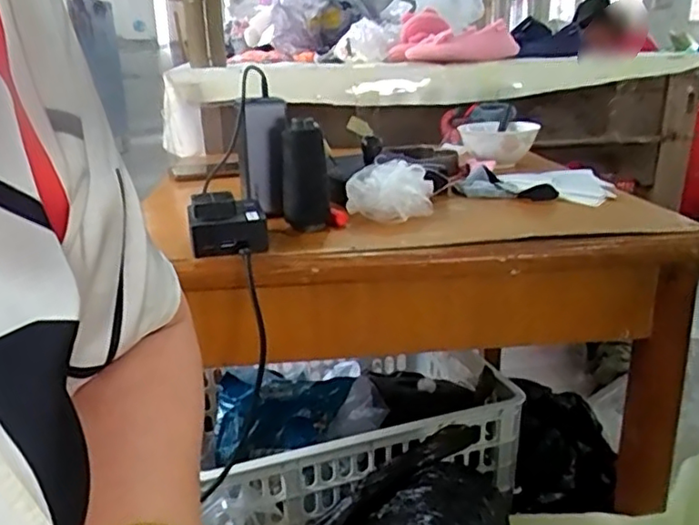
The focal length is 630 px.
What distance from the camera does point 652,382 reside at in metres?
0.696

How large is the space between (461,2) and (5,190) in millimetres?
2058

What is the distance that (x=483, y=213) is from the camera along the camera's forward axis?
765 millimetres

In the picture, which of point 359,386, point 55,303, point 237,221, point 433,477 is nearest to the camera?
point 55,303

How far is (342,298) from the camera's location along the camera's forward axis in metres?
0.621

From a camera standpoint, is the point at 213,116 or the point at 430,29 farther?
the point at 430,29

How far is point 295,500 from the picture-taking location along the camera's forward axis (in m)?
0.830

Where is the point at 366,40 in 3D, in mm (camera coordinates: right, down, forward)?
(36, -472, 1333)

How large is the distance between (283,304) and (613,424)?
29.93 inches

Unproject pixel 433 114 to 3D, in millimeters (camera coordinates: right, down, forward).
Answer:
(157, -275, 1166)

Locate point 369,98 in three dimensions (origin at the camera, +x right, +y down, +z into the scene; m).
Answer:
(0.038, -0.313, 1.202)

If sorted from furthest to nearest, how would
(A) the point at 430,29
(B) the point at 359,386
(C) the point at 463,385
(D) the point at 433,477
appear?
(A) the point at 430,29, (C) the point at 463,385, (B) the point at 359,386, (D) the point at 433,477

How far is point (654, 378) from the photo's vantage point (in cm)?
69.6

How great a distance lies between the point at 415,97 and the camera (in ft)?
3.963

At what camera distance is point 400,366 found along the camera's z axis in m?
1.179

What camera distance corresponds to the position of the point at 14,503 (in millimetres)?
172

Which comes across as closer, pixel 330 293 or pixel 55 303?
pixel 55 303

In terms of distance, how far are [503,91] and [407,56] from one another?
0.673 ft

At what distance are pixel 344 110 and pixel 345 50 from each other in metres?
0.310

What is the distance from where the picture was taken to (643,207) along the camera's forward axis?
72.1cm

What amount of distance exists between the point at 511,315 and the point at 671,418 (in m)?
0.259

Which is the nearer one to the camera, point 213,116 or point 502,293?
point 502,293

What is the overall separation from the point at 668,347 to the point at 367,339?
0.340 m
